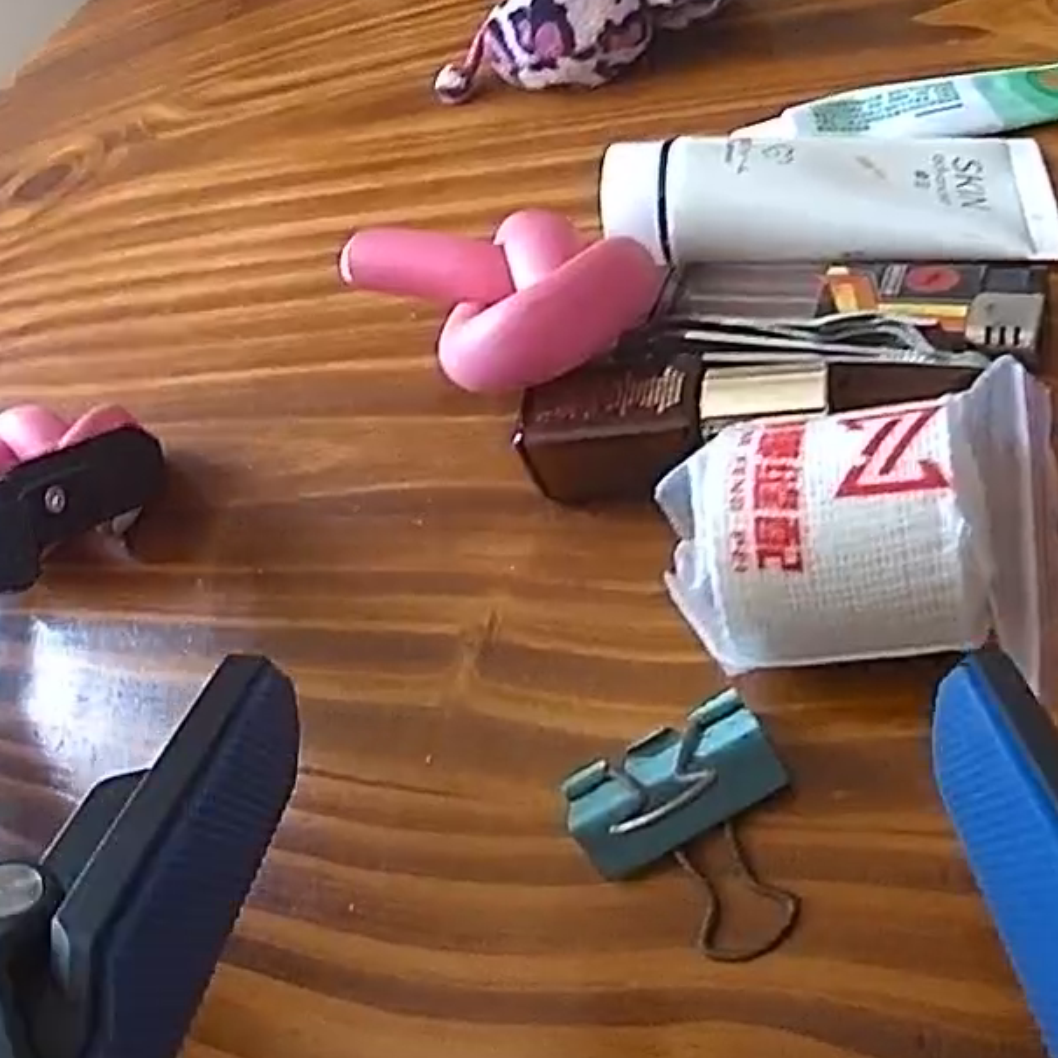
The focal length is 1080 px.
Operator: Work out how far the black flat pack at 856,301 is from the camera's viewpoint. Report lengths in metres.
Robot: 0.209
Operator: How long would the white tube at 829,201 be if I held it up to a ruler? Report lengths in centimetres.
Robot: 10.2
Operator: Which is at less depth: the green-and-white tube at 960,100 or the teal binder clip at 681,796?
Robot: teal binder clip
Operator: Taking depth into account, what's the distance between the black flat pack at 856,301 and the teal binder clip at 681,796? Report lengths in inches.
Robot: 4.1
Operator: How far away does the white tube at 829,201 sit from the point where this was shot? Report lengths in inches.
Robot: 8.7
